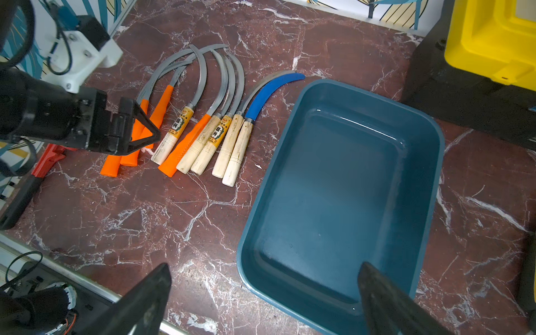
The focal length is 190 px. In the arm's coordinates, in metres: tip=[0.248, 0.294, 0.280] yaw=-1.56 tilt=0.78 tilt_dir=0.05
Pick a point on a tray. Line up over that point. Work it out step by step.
Tray: at (343, 207)
Going straight down, the gripper lands at: (269, 242)
Offset right in the image ~ 0.140 m
Offset up in the image ~ 0.059 m
Image right, in the arm's axes = (cos(yaw), sin(yaw)) = (cos(-1.56), sin(-1.56)) = (0.011, -1.000)
Image up, in the arm's axes = (-sin(yaw), cos(yaw)) = (1.000, 0.011)
Move = offset right * image right + offset up * image up = 0.140 * (0.011, -1.000) + 0.059 * (1.000, 0.011) = (0.061, -0.139) m
Target = tip + move = (0.248, 0.294) + (0.061, -0.139) = (0.309, 0.155) m
Distance to move = sqrt(0.061**2 + (-0.139)**2) = 0.152 m
Lined up before the move (within 0.02 m)? 0.152 >= 0.02, so no
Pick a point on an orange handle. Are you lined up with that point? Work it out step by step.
Orange handle: at (168, 166)
Going straight down, the gripper lands at: (269, 242)
Offset right in the image ~ -0.199 m
Offset up in the image ~ 0.128 m
Image right, in the arm's axes = (cos(yaw), sin(yaw)) = (cos(-1.56), sin(-1.56)) = (0.011, -1.000)
Image up, in the arm's axes = (-sin(yaw), cos(yaw)) = (1.000, 0.011)
Move = offset right * image right + offset up * image up = -0.199 * (0.011, -1.000) + 0.128 * (1.000, 0.011) = (0.126, 0.200) m
Target = tip + move = (0.248, 0.294) + (0.126, 0.200) = (0.374, 0.494) m
Distance to move = sqrt(0.126**2 + 0.200**2) = 0.236 m
Lined up (within 0.02 m)? 0.236 >= 0.02, so no
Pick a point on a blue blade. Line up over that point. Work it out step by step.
Blue blade: at (270, 87)
Going straight down, the gripper lands at: (269, 242)
Offset right in the image ~ 0.003 m
Offset up in the image ~ 0.300 m
Image right, in the arm's axes = (cos(yaw), sin(yaw)) = (cos(-1.56), sin(-1.56)) = (0.011, -1.000)
Image up, in the arm's axes = (-sin(yaw), cos(yaw)) = (1.000, 0.011)
Move = offset right * image right + offset up * image up = 0.003 * (0.011, -1.000) + 0.300 * (1.000, 0.011) = (0.300, 0.000) m
Target = tip + move = (0.248, 0.294) + (0.300, 0.000) = (0.548, 0.294) m
Distance to move = sqrt(0.300**2 + 0.000**2) = 0.300 m
Lined up before the move (within 0.02 m)? 0.300 >= 0.02, so no
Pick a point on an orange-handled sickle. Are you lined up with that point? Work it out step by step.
Orange-handled sickle: at (112, 169)
Going straight down, the gripper lands at: (269, 242)
Offset right in the image ~ -0.312 m
Offset up in the image ~ 0.123 m
Image right, in the arm's axes = (cos(yaw), sin(yaw)) = (cos(-1.56), sin(-1.56)) = (0.011, -1.000)
Image up, in the arm's axes = (-sin(yaw), cos(yaw)) = (1.000, 0.011)
Move = offset right * image right + offset up * image up = -0.312 * (0.011, -1.000) + 0.123 * (1.000, 0.011) = (0.120, 0.313) m
Target = tip + move = (0.248, 0.294) + (0.120, 0.313) = (0.368, 0.607) m
Distance to move = sqrt(0.120**2 + 0.313**2) = 0.335 m
Lined up (within 0.02 m)? 0.335 >= 0.02, so no
